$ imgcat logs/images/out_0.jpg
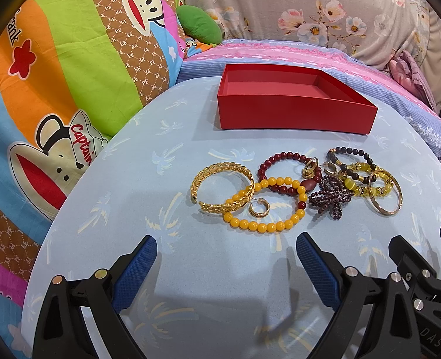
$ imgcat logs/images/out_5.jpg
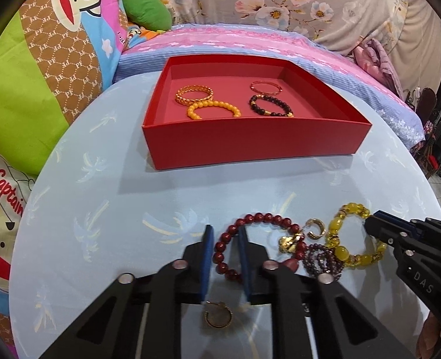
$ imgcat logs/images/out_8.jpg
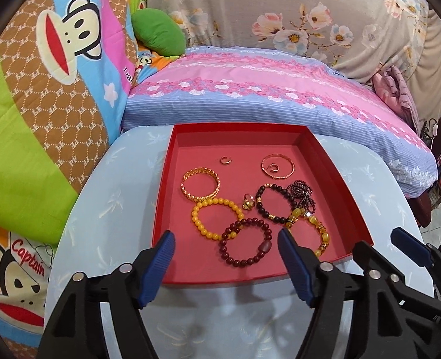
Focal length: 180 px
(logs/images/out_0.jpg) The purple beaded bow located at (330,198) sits 13 cm from the camera.
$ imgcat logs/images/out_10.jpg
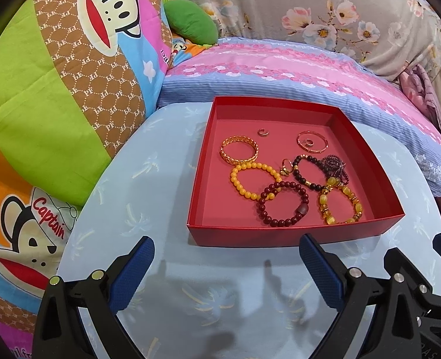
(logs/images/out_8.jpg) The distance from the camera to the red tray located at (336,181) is 22 cm.
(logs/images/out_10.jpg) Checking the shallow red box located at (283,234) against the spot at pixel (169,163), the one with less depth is the shallow red box located at (283,234).
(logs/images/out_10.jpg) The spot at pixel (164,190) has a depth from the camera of 23 cm.
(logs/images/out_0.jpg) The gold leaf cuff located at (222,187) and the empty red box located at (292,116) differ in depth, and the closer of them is the gold leaf cuff.
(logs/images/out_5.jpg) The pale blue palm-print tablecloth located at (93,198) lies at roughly 14 cm from the camera.
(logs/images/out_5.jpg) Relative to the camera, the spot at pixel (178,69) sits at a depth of 29 cm.
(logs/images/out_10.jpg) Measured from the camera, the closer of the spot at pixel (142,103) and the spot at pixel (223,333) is the spot at pixel (223,333).
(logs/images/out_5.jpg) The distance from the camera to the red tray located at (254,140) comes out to 15 cm.
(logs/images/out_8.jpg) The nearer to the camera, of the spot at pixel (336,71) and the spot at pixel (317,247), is the spot at pixel (317,247).
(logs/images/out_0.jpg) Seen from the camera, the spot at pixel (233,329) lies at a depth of 9 cm.
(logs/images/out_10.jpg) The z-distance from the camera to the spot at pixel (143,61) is 33 cm.
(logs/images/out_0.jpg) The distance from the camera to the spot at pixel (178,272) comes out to 12 cm.
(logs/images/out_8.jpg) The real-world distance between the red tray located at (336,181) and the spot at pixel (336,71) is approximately 111 cm.
